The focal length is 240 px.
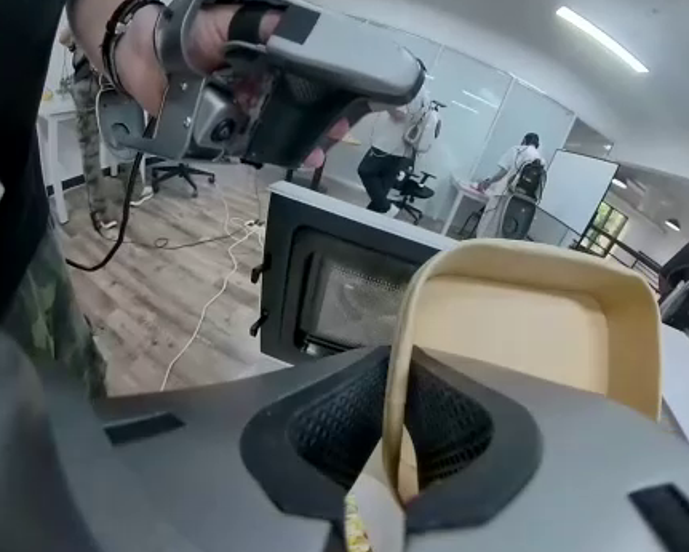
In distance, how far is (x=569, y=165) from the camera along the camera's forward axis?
199.7 cm

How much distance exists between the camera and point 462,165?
10.090ft

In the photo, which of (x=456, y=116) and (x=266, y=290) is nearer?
(x=266, y=290)

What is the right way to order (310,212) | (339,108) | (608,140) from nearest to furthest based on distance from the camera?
(339,108)
(310,212)
(608,140)

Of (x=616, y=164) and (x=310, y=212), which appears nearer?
(x=310, y=212)

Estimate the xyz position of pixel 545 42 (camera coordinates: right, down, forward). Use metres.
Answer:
(2.659, -3.213, 1.643)

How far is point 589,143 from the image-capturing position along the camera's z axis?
7.206 feet

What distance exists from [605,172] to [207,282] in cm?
373.9

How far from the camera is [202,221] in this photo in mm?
2035

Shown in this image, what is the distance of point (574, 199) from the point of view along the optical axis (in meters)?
1.924

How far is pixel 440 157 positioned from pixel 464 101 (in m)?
0.913

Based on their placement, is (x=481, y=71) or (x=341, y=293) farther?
(x=481, y=71)

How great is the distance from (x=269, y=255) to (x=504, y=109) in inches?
154.25

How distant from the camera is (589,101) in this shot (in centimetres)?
180.8

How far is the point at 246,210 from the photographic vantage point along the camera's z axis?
235.8cm

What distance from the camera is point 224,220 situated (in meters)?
2.141

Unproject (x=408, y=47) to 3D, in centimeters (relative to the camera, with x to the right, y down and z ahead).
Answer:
(74.3, -318.8, 241.6)

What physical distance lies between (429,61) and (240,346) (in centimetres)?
388.8

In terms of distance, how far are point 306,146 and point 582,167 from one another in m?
3.414

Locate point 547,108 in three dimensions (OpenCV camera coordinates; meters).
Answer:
(2.839, -2.364, 2.163)

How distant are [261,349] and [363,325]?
0.162 metres

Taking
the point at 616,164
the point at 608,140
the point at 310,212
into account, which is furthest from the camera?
the point at 608,140

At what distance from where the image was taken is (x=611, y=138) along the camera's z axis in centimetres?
190.3
